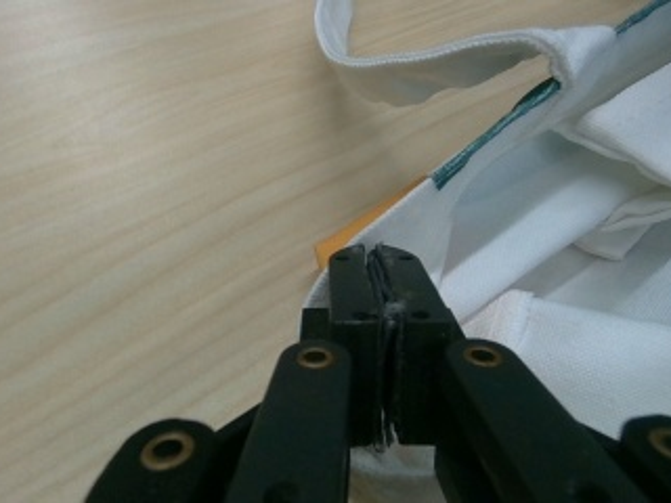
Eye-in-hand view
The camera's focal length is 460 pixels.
Please determine how far apart the spot at pixel (103,311) and the spot at pixel (632,223) are. (Unit: cm) Round it. Leave out the unit.
17

Depth-wise, which is further back, the spot at pixel (103,311) or the spot at pixel (456,34)?
spot at pixel (456,34)

The spot at pixel (309,97) farther than the spot at pixel (9,407) by, in cm? Round it. Leave out the unit.
8

What's the distance from my viewpoint to the spot at pixel (632,223), in cm? Round it. Leave out the unit.
15

distance camera the spot at pixel (51,256)
(Unit: cm) Round it. Leave out the unit.
15

How far is the spot at pixel (51,256) located from the spot at pixel (9,407), in cm? Round it. Leave out the unit.
5

Distance of the spot at pixel (453,258) from the lens, in cm? Round it. Leave out the unit.
15

Please determine how far apart the spot at pixel (309,97) and the spot at pixel (453,258) are. (Unit: cm) Round it. Leave out the unit.
10

